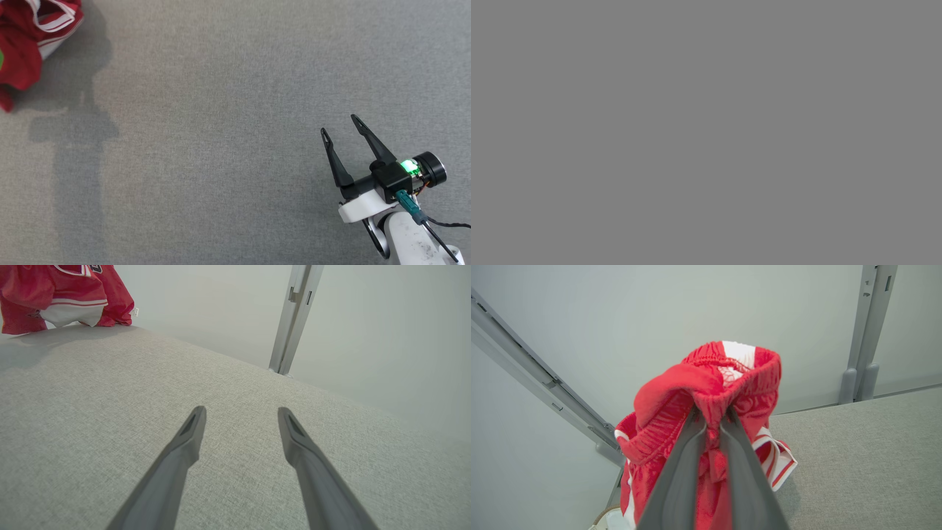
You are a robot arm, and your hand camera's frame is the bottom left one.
From the lens, the spot at pixel <159, 418> is about 8 inches away.
Seen from the camera, of the garment at <69, 294> and the spot at pixel <214, 294> the further one is the spot at pixel <214, 294>.
In this image, the spot at pixel <223, 479> is behind the spot at pixel <313, 476> by roughly 4 inches.
